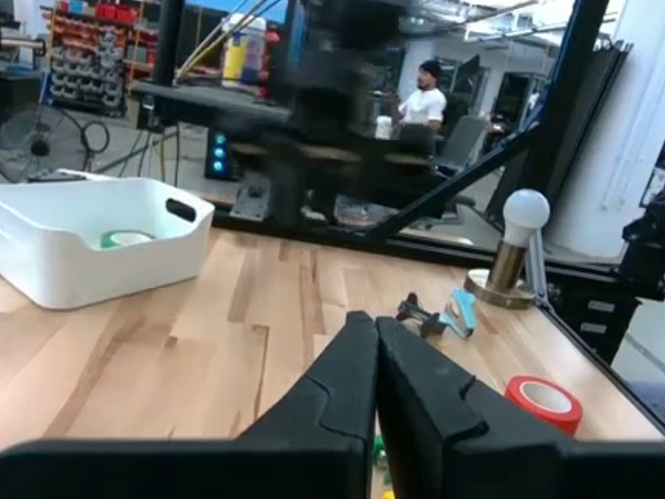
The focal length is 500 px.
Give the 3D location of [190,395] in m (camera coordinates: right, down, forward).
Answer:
(-0.109, 0.111, 0.378)

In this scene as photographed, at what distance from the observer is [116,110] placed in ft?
12.657

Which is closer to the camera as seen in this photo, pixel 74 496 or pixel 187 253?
pixel 74 496

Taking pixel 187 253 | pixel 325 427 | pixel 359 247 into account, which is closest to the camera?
pixel 325 427

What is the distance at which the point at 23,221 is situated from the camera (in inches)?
16.70

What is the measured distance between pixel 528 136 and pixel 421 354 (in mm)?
801

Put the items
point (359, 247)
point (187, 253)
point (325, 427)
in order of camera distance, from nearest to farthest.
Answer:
point (325, 427) < point (187, 253) < point (359, 247)

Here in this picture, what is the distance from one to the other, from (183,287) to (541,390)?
37.2 centimetres

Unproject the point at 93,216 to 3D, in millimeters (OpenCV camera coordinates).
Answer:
(-279, -39, 577)

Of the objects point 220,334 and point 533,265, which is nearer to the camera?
point 220,334

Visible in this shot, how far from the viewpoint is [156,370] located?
398mm

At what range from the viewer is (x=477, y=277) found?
0.708 meters

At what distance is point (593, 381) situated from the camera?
52.8cm

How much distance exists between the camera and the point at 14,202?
0.499m

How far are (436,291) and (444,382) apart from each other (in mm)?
614

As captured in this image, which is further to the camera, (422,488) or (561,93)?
(561,93)

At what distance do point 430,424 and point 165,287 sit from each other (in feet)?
1.666

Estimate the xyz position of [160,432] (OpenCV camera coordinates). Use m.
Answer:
(-0.117, 0.125, 0.338)

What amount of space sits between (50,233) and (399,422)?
421 millimetres

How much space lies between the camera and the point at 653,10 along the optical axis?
10.886 feet

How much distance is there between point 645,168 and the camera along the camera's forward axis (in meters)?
3.481

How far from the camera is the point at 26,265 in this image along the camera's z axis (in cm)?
44.4

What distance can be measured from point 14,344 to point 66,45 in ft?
13.159
